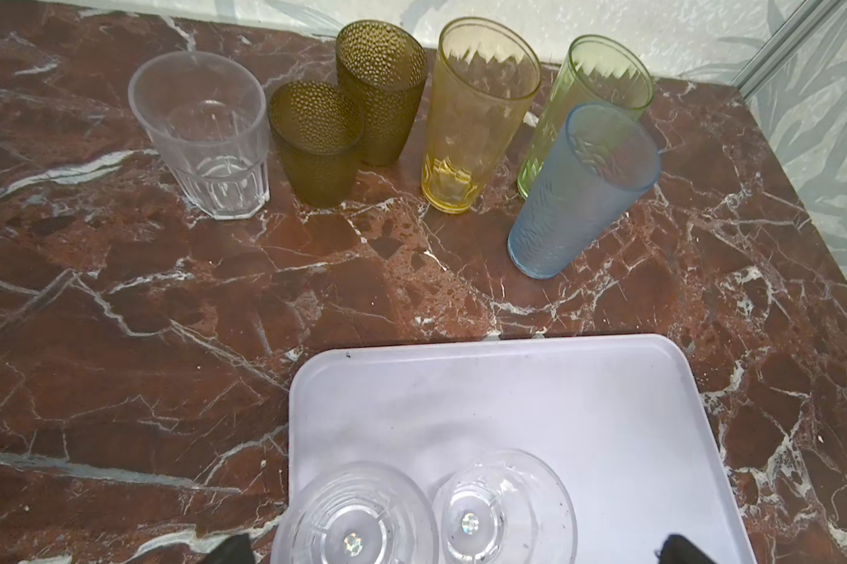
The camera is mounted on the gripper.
[INFO] the tall blue-grey tumbler at (604, 164) width, estimated (cm): 7.1
[INFO] measured depth of the tray at (596, 402) (cm): 38.2
[INFO] the tall blue-grey tumbler at (604, 164) range from camera (cm): 31.2
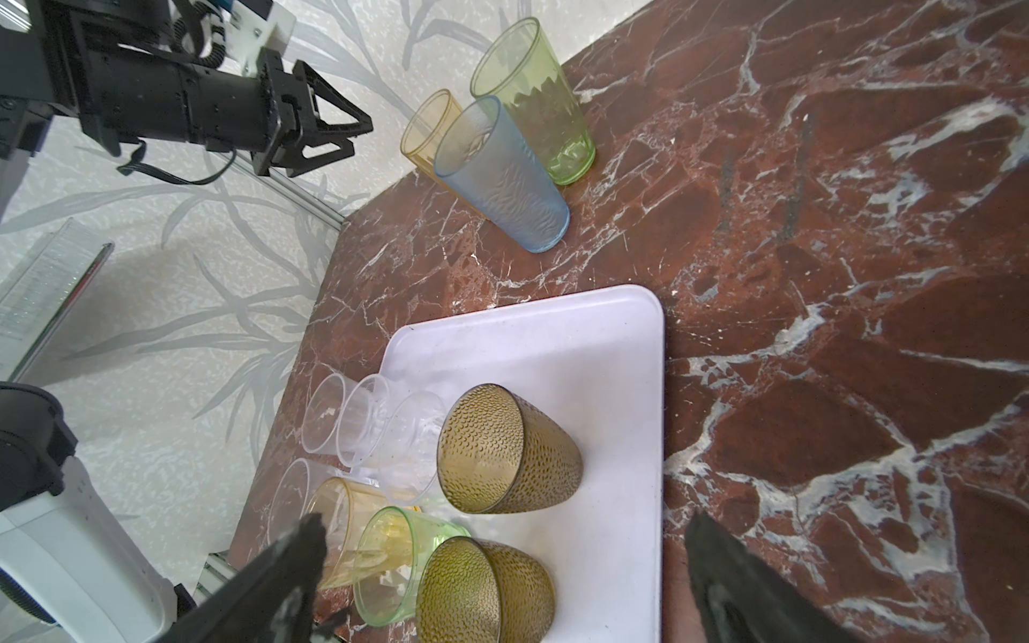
[INFO] measured depth of the tray at (573, 351) (cm): 33.5
[INFO] the tall blue-grey tumbler at (487, 164) range from camera (cm): 31.2
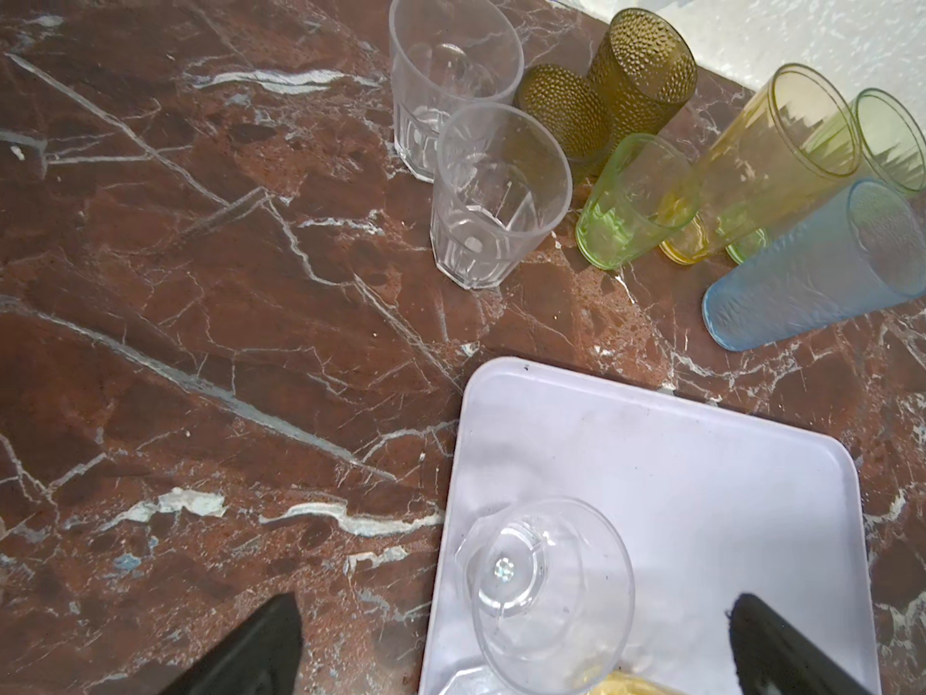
[INFO] measured depth of the tray at (726, 494) (cm): 35.9
[INFO] the tall blue-grey tumbler at (848, 264) range from camera (cm): 27.6
